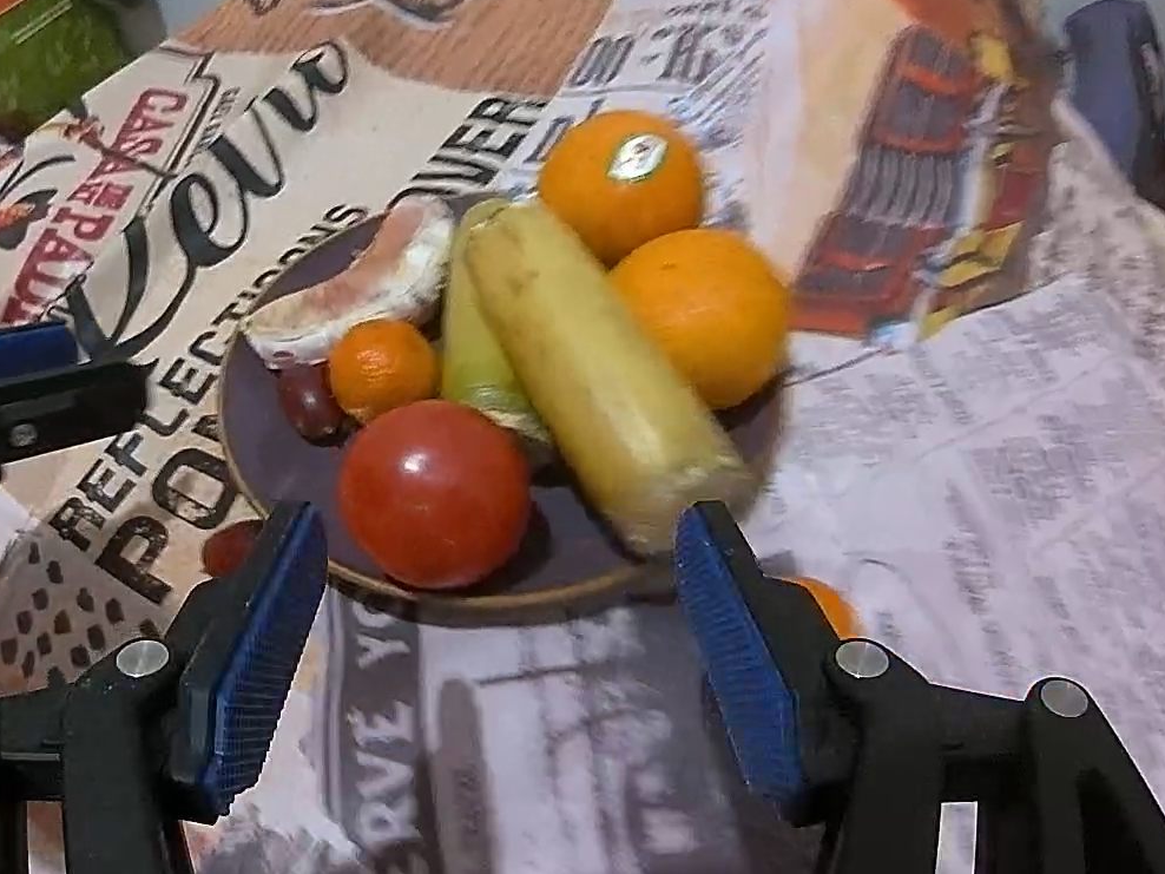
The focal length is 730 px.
<question>Estimate the camera's range to the red tomato.</question>
<answer>16.9 cm.</answer>
<question>What's the grasp width for the red tomato?</question>
<answer>4.9 cm.</answer>
<question>Let me know the depth of the dark plate.</question>
<answer>23.6 cm.</answer>
